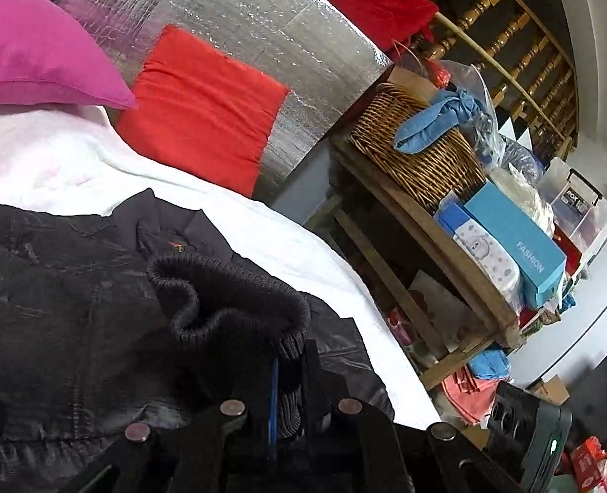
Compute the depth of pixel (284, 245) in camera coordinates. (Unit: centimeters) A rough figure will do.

63 cm.

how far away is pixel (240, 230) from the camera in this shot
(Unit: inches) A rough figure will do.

21 in.

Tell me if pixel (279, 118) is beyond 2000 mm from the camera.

No.

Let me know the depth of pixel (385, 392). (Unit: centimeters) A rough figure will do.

34 cm.

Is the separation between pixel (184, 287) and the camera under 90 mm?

No.

